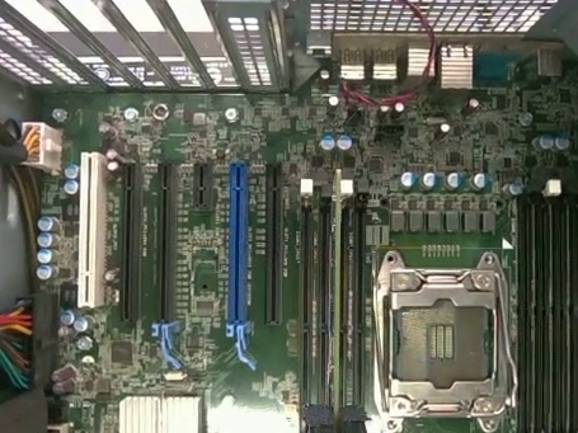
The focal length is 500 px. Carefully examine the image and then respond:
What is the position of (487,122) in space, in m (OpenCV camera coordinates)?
(0.115, -0.055, 0.288)

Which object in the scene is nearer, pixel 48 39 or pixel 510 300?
pixel 48 39

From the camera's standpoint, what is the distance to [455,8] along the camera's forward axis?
229 mm

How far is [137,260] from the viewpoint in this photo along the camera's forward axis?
0.288 m

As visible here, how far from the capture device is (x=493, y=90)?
289 millimetres

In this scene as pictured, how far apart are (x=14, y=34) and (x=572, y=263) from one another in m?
0.304

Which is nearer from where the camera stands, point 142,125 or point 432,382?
point 432,382

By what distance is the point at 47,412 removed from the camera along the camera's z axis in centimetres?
26.4

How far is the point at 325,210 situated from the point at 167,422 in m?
0.148

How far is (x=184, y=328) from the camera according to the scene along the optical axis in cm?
28.6

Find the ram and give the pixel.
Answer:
(337, 306)

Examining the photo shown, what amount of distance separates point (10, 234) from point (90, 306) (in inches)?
2.33

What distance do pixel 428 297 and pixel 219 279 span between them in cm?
11.9

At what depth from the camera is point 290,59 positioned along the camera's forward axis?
27.5cm

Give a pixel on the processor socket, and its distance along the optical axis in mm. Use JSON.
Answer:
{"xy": [438, 337], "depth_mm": 277}

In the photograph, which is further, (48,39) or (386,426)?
(386,426)

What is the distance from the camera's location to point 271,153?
29.2 centimetres

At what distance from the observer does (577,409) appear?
27.1cm

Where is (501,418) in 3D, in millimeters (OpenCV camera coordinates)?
(121, 115, 274)
